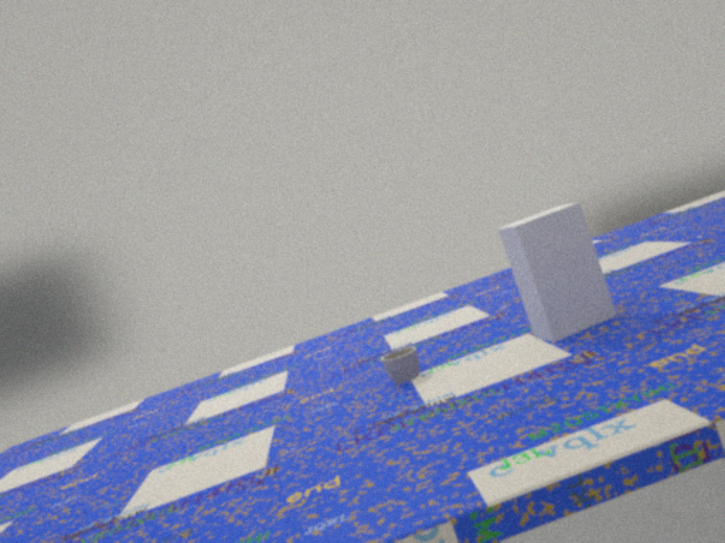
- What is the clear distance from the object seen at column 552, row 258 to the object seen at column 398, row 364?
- About 0.148 m
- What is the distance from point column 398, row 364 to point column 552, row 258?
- About 0.232 m
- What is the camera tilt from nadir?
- About 86 deg
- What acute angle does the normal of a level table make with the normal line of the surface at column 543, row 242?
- About 90 deg
